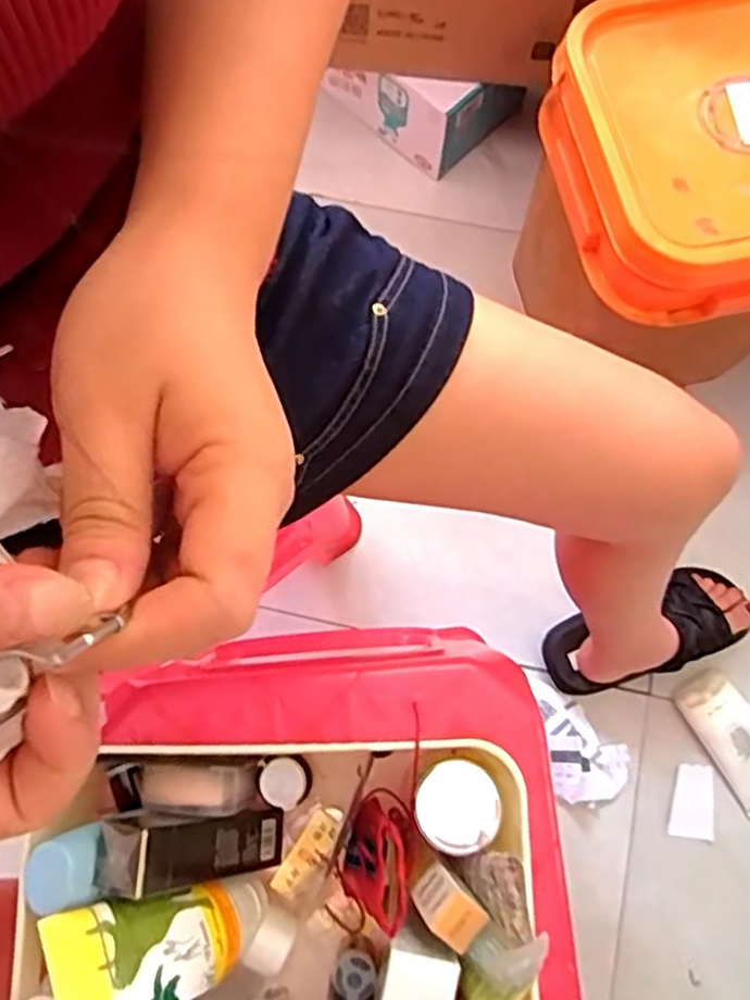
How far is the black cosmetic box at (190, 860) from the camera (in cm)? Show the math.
Edges: (99, 856), (283, 852)
Real size ≈ 9.4 cm
Size in pixels = √((283 - 99)² + (856 - 852)²) = 184 px
Focal length ≈ 750 px
Distance from the camera = focal length · real size / size in pixels = 750 · 9.4 / 184 = 38.3 cm
